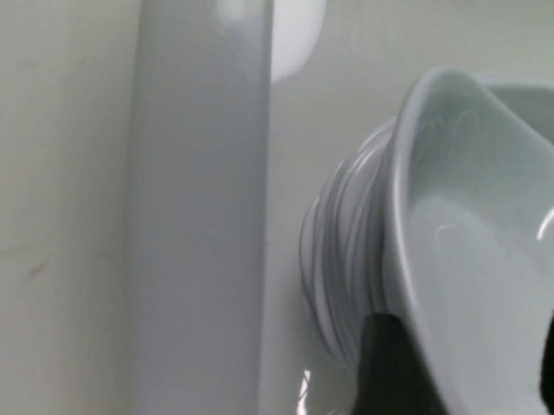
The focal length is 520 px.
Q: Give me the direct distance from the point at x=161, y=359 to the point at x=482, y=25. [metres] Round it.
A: 0.25 m
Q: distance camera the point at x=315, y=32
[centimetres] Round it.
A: 28 cm
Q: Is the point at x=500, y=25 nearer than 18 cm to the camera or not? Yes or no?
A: No
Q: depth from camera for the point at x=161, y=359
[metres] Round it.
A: 0.24 m
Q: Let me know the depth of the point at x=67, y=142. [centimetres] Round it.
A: 25 cm
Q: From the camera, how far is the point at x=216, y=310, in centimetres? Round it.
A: 24 cm
